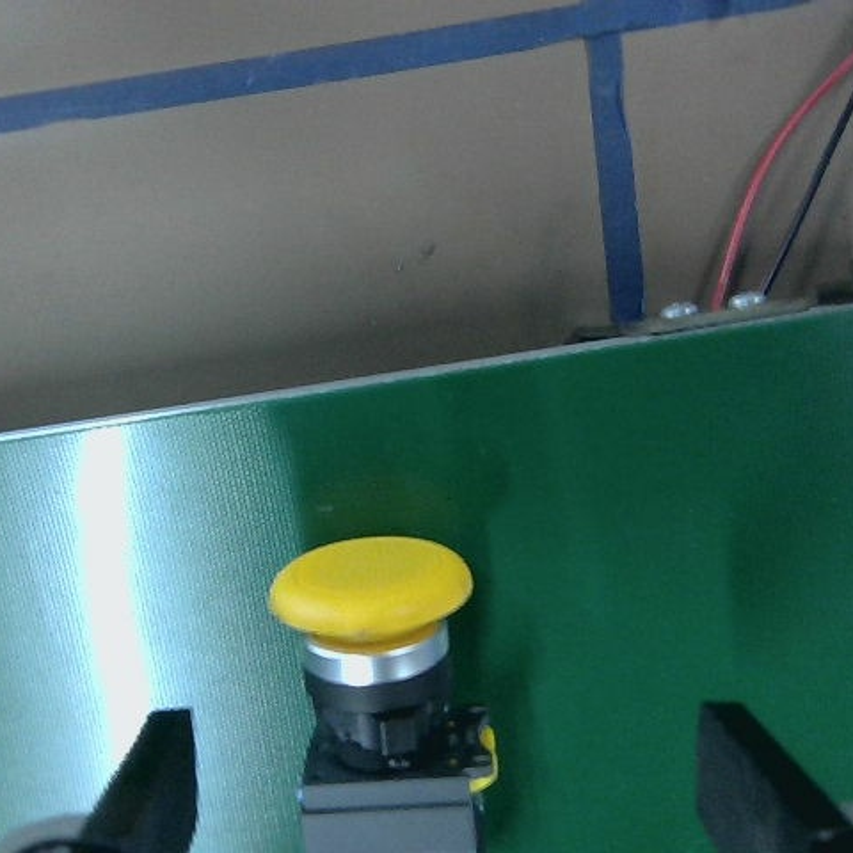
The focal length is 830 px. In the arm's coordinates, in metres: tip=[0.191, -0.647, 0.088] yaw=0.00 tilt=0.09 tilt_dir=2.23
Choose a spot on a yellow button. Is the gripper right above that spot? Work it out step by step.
Yellow button: pixel (372, 613)
Spot straight below the gripper: (441, 719)
Offset right in the picture: about -0.013 m
Offset up in the picture: about 0.023 m
Picture right, in the arm's axes = (cos(yaw), sin(yaw)) = (cos(0.00), sin(0.00)) = (1.000, 0.000)
Picture up, in the arm's axes = (-sin(yaw), cos(yaw)) = (0.000, 1.000)
Move = offset right * picture right + offset up * picture up = -0.013 * (1.000, 0.000) + 0.023 * (0.000, 1.000) = (-0.013, 0.023) m
Target = tip + move = (0.191, -0.647) + (-0.013, 0.023) = (0.178, -0.624) m
Distance to move = sqrt((-0.013)^2 + 0.023^2) = 0.026 m
Lined up (within 0.02 m)? 0.026 >= 0.02, so no
